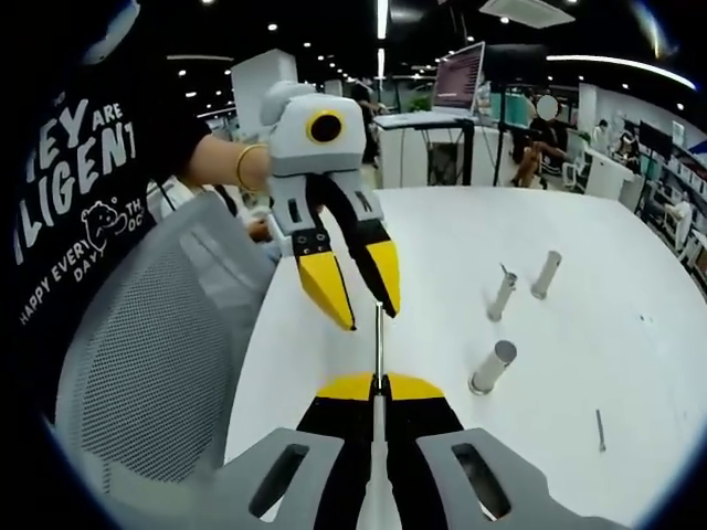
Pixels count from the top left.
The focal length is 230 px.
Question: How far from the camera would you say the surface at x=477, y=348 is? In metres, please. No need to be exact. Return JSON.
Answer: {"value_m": 0.21}

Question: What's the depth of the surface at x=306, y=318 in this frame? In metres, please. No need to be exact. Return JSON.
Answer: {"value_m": 0.27}

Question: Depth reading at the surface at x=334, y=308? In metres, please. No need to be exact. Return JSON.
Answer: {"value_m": 0.12}

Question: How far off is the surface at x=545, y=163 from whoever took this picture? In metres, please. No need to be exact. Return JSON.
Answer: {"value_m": 1.64}

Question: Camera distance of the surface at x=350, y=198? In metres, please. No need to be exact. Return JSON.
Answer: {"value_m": 0.17}

